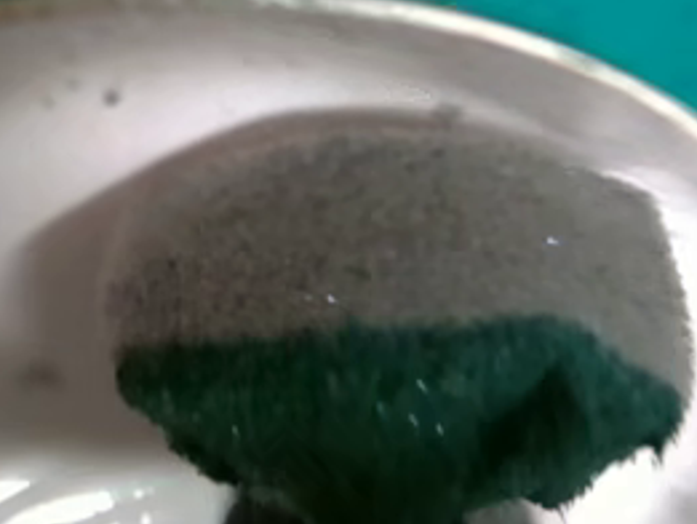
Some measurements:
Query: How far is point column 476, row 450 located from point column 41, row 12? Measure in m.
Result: 0.054 m
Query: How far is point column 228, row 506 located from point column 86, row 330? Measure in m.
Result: 0.029 m
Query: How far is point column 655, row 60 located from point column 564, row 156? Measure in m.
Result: 0.018 m
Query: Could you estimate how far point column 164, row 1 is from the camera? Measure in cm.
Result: 7.7 cm
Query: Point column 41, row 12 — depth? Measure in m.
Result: 0.075 m
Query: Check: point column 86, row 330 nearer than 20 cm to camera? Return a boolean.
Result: True
